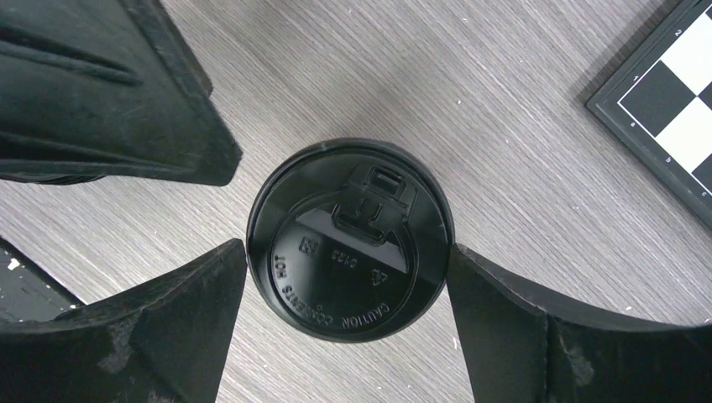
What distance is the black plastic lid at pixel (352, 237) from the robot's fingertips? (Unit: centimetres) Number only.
0.8
